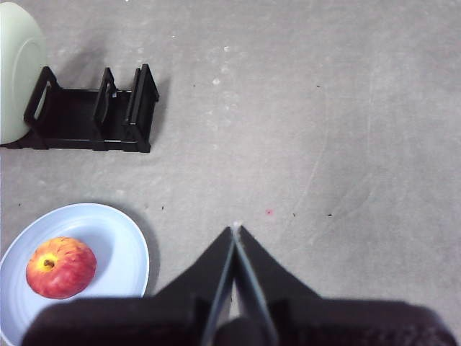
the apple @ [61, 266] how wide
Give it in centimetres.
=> Roughly 7.3 centimetres.
